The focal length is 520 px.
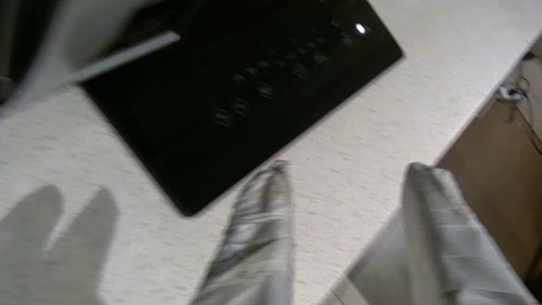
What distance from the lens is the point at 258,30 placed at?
422 millimetres

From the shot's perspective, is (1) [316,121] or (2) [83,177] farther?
(1) [316,121]

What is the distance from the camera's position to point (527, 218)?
6.709 ft

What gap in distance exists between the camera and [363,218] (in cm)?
41.3

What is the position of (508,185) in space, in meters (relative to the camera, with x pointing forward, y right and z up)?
(2.058, 0.962, -0.132)

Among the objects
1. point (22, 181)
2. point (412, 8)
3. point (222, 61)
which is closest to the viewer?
point (22, 181)

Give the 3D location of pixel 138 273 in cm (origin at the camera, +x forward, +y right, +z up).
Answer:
(29.7, -7.5, -6.9)

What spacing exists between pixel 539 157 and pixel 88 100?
92.85 inches

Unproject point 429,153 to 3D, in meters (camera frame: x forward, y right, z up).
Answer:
(0.498, 0.153, -0.001)

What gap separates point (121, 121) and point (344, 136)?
18.9cm

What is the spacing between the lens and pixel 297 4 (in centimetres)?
46.0

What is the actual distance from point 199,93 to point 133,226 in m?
0.107

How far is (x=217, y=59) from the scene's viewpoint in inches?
15.26

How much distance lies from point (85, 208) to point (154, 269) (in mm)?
52

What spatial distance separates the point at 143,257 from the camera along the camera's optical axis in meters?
0.303

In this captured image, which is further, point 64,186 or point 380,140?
point 380,140

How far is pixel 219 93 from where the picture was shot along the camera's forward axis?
377 millimetres

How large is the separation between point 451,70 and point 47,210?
44.7 centimetres

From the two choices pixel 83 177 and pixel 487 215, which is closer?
pixel 83 177

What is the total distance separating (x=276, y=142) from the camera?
0.391 metres

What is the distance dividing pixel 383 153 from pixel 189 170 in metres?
0.193

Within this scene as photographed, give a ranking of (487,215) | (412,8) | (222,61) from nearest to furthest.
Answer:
(222,61)
(412,8)
(487,215)

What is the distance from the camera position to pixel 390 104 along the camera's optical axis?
491 mm
